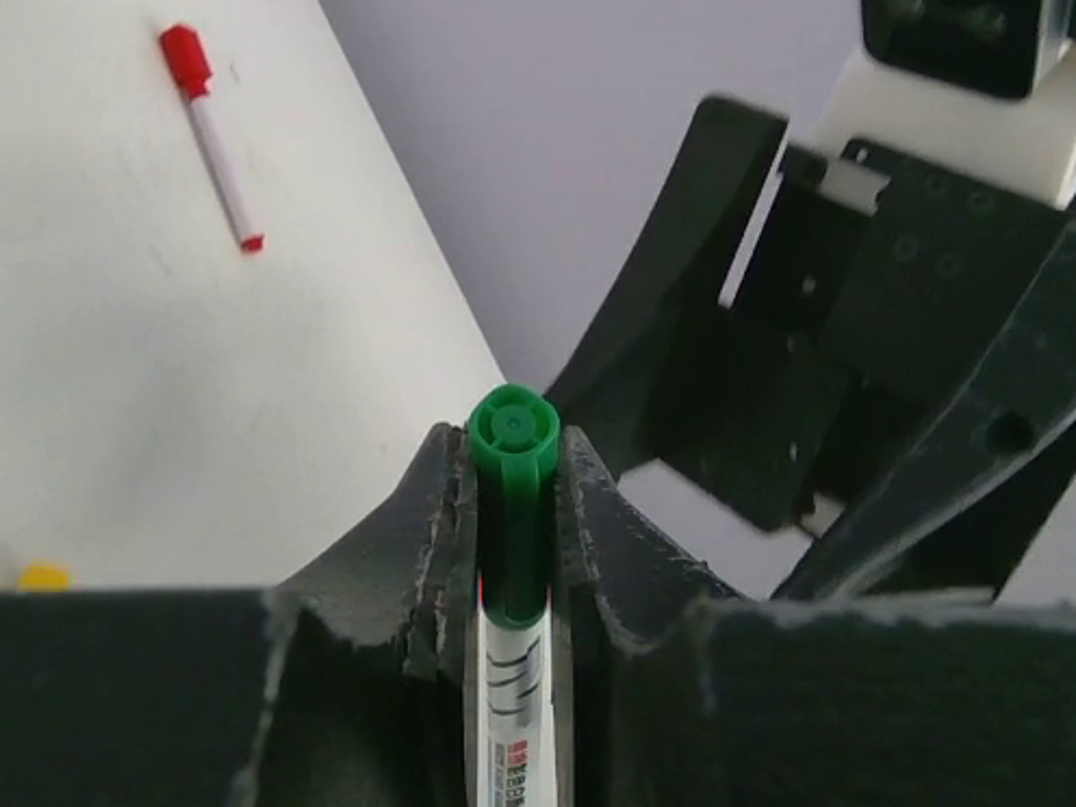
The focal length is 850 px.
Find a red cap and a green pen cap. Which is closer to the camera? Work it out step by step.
Red cap: pixel (183, 50), depth ≈ 36.5 cm
Green pen cap: pixel (515, 428), depth ≈ 11.9 cm
Comparison: 11.9 < 36.5
Answer: green pen cap
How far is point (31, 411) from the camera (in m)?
0.233
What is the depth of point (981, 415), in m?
0.156
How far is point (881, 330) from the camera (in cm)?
19.2
